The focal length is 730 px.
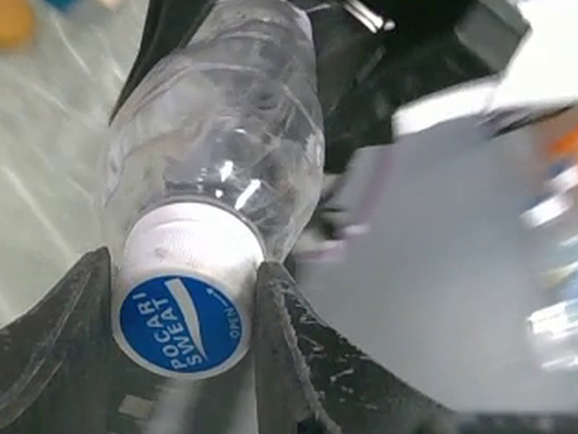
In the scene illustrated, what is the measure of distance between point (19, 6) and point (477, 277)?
1.520 feet

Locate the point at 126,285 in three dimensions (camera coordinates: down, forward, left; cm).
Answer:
(1.3, 13.3, 3.0)

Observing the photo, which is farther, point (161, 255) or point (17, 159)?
point (17, 159)

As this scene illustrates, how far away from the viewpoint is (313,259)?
1.802ft

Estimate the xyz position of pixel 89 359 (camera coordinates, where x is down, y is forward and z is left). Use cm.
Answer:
(1.8, 8.9, 2.5)

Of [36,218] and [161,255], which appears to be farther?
[36,218]

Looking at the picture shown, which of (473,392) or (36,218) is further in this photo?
(473,392)

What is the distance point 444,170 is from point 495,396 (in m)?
0.21

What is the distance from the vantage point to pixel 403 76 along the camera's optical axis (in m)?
0.22

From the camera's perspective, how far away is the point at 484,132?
77.8cm

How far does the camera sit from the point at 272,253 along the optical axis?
0.530ft

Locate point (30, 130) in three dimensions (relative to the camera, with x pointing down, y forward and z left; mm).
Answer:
(-52, 423, 157)

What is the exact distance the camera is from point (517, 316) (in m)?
0.71

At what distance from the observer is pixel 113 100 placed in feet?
1.54

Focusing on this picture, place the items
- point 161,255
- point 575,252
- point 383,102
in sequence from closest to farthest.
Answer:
point 161,255
point 383,102
point 575,252

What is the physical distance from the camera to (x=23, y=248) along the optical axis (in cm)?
40.1

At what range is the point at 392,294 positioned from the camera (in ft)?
1.97

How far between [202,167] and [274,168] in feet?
0.06

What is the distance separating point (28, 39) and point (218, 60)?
11.47 inches

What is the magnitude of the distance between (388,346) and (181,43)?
0.40 metres

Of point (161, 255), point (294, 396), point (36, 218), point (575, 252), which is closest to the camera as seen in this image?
point (294, 396)

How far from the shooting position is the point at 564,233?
0.75 metres

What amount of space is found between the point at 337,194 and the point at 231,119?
417mm
